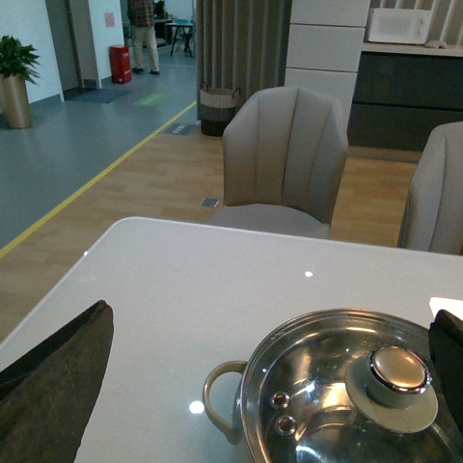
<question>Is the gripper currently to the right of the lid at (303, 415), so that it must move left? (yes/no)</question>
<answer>No.</answer>
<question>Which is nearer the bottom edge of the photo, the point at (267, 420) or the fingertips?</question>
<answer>The point at (267, 420) is closer to the bottom edge than the fingertips.</answer>
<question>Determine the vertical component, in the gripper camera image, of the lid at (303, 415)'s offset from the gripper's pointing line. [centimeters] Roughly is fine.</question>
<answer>Move 27 centimeters down.</answer>
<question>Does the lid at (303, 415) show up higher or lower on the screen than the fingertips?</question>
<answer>In the 2D image, the lid at (303, 415) appears lower than the fingertips.</answer>
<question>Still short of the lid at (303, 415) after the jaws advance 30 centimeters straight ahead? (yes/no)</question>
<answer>No.</answer>
